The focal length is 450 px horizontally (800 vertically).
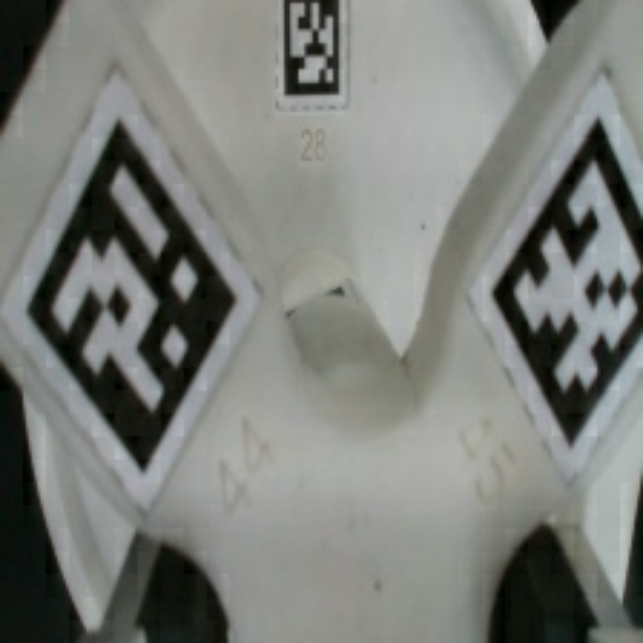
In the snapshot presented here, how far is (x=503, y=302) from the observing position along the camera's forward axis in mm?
64

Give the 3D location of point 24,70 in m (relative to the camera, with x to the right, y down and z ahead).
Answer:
(-0.106, -0.049, 0.159)

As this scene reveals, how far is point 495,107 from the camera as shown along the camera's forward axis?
0.171 metres

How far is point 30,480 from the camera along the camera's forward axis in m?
0.175

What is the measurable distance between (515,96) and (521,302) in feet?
0.402

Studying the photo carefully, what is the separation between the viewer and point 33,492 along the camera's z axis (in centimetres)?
17.6

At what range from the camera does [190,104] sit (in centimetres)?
16.2

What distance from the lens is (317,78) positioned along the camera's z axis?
0.165m

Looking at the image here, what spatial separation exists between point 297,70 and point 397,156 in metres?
0.041

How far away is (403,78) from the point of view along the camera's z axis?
0.552 feet

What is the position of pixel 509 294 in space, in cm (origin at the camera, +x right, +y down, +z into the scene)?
(2.6, -0.2, 6.4)

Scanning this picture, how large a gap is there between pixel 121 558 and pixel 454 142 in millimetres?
158

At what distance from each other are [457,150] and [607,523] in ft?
0.316

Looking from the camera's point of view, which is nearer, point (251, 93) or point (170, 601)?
point (170, 601)

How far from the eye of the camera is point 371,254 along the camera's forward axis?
175 mm

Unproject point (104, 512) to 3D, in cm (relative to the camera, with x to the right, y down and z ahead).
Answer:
(-8.5, 4.3, 17.5)

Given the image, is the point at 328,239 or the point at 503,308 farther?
the point at 328,239

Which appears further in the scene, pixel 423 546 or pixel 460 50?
pixel 460 50

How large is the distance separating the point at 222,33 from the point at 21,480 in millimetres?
123

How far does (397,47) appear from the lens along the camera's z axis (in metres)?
0.167
